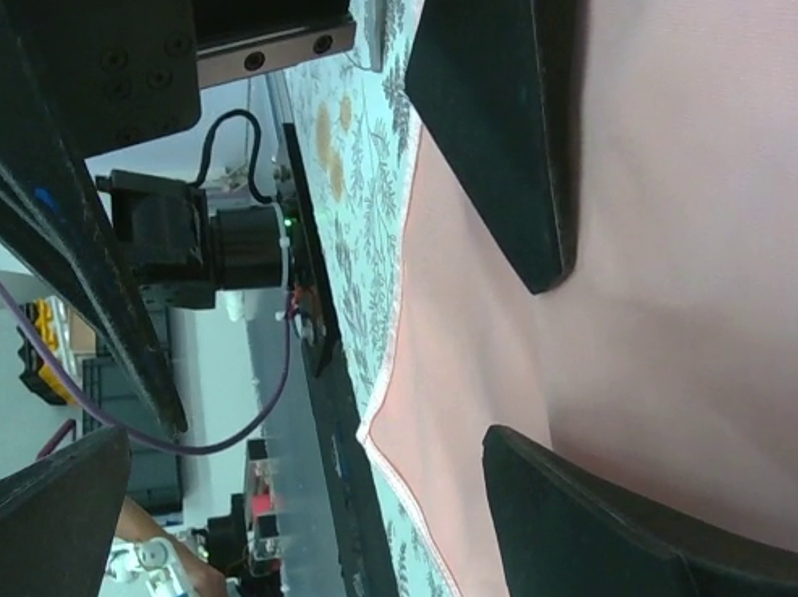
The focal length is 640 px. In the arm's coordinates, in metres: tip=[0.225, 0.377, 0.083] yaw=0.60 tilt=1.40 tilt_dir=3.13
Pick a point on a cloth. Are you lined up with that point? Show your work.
Cloth: at (667, 371)
Going straight down, the gripper lands at: (552, 420)
Error right in the picture ≈ 0.036 m
Error up in the picture ≈ 0.024 m
Picture right, in the arm's axes = (cos(yaw), sin(yaw)) = (cos(0.60), sin(0.60)) = (0.825, 0.565)
Picture up, in the arm's axes = (-sin(yaw), cos(yaw)) = (-0.565, 0.825)
Move = error right × picture right + error up × picture up = 0.036 × (0.825, 0.565) + 0.024 × (-0.565, 0.825) = (0.016, 0.040) m
Goal = tip + move = (0.225, 0.377) + (0.016, 0.040) = (0.241, 0.417) m
Length of the move = √(0.016² + 0.040²) = 0.043 m
Lined up (within 0.02 m)? 0.043 ≥ 0.02, so no
